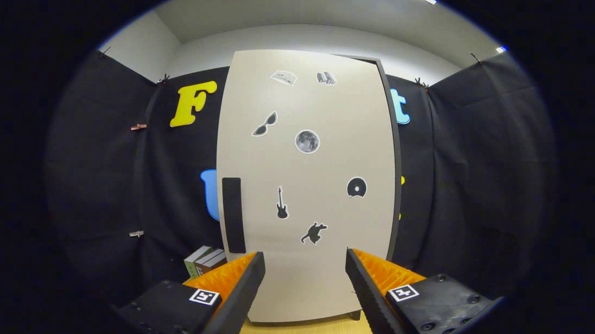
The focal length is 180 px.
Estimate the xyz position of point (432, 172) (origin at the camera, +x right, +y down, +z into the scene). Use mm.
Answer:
(719, 19, 749)

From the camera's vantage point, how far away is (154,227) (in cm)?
55.3

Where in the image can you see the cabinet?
[308, 183]

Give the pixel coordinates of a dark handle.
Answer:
[233, 215]

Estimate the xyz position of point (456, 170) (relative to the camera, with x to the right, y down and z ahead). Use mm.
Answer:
(824, -1, 648)

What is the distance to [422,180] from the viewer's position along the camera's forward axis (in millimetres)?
751

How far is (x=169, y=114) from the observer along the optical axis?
64.9cm

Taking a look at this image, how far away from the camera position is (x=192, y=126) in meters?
0.647

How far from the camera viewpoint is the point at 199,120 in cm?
65.0

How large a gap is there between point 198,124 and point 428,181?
113.9 cm

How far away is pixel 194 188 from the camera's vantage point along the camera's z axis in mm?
620

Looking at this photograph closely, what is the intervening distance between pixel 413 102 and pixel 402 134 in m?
0.275

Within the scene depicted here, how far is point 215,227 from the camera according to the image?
0.608 meters

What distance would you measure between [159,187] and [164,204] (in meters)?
0.086

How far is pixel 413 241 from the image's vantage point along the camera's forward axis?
73.3 centimetres

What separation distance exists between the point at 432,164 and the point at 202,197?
1.112m
